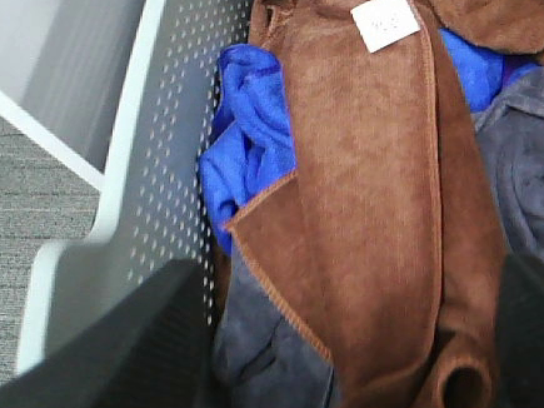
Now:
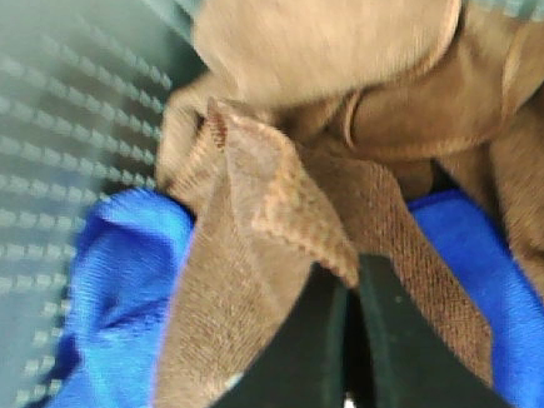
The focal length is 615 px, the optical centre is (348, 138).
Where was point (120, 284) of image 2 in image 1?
[248, 71]
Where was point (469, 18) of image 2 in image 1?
out of view
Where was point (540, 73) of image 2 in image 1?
out of view
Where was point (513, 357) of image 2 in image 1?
[456, 66]
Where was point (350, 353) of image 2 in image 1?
on the gripper
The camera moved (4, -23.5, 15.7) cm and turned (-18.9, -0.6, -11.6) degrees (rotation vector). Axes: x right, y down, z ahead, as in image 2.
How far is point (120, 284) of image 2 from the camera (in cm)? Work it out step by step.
Same point in image 1: (248, 71)
Lens distortion: small
Corrected for the turn = (248, 71) rotated by (18.9, 0.6, 11.6) degrees = (284, -170)
Disparity in y = -170 - 284 = -454 px
Pixels from centre = -170 - 138 = -308 px
Depth = (focal length * move down - pixels from centre * move ahead) / disparity = (615 * (-23.5) - (-308) * 15.7) / (-454) = (-14452.5 - (-4835.6)) / (-454) = -9616.9 / (-454) = 21.2 cm
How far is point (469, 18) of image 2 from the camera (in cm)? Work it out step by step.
Same point in image 1: out of view, so can't triangulate
Depth by eye ≈ 22.4 cm
